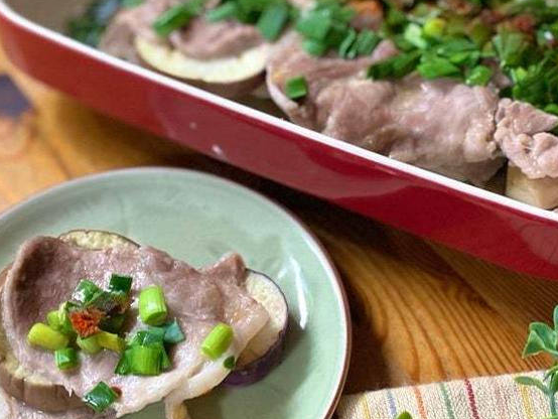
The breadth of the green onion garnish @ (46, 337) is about 0.8cm.
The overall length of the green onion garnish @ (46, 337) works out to 1.5cm.
